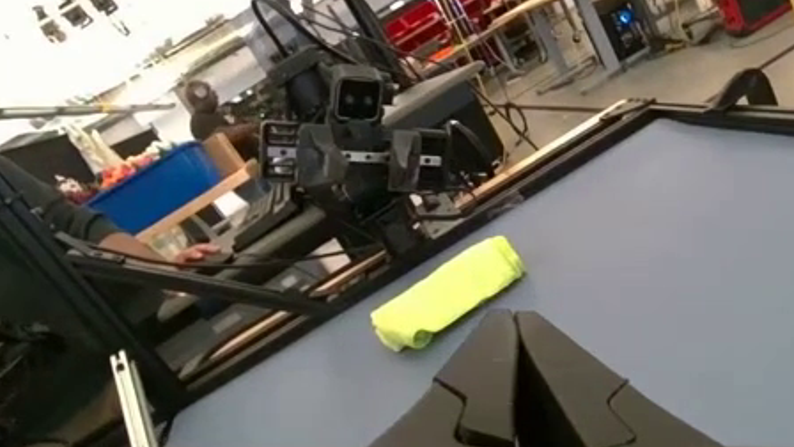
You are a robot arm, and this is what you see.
<question>Give a pixel on the towel, and its distance along the optical axis in cm.</question>
<answer>(449, 293), 55.3 centimeters</answer>
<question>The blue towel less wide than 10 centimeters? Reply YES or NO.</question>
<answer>I'd need a view that shows the blue towel, and this one doesn't.</answer>
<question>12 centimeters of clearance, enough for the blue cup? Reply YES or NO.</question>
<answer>The camera can't see the blue cup from here.</answer>
